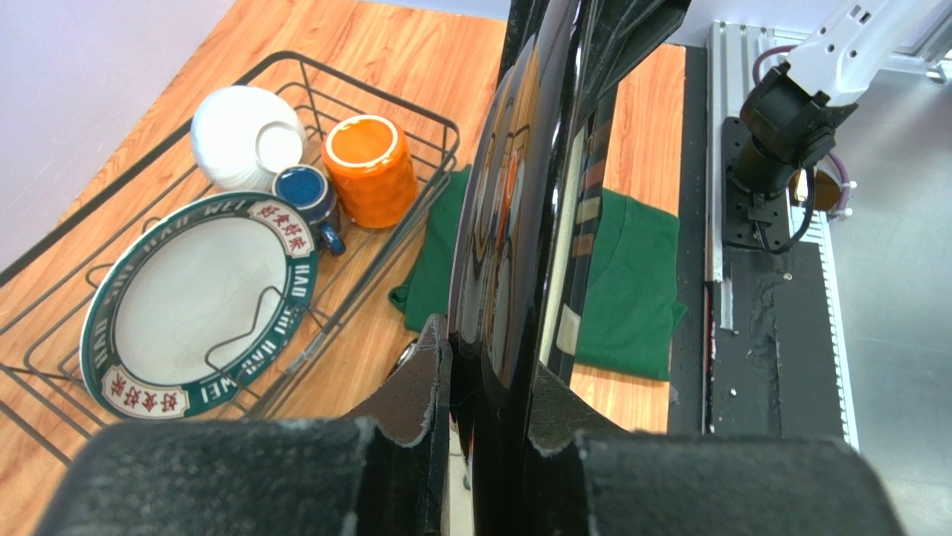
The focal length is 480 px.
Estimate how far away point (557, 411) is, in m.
0.080
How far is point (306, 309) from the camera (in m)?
0.474
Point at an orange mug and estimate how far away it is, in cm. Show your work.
Location: (370, 167)
Edges: (351, 117), (396, 224)
Size in pixels = √((396 − 351)² + (224 − 117)²) = 116 px
Actual size ≈ 11.8 cm
Depth = focal length × actual size / size in pixels = 480 × 11.8 / 116 = 48.8 cm
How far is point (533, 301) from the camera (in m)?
0.086
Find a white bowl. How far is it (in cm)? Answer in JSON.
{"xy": [241, 134], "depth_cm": 47.8}
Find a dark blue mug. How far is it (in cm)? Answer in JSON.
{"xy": [308, 201], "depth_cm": 45.2}
